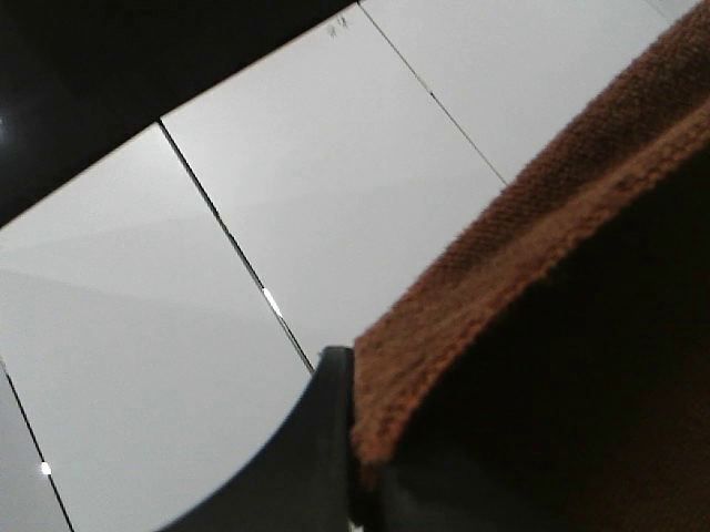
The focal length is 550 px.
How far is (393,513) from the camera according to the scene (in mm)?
62

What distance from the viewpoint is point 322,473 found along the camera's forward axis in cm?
7.1

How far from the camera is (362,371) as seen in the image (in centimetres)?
10.2

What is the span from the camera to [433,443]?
3.13 inches

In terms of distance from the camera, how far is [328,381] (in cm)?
9.9

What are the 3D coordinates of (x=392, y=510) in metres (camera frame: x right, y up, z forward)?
(0.004, -0.031, 0.063)

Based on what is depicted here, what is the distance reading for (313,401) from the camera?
93mm

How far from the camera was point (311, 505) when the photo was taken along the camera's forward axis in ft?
0.21

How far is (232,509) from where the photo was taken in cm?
6.3

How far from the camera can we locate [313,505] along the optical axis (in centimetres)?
6.3

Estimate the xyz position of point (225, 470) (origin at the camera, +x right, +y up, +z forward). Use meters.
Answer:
(-0.150, -0.269, 0.648)
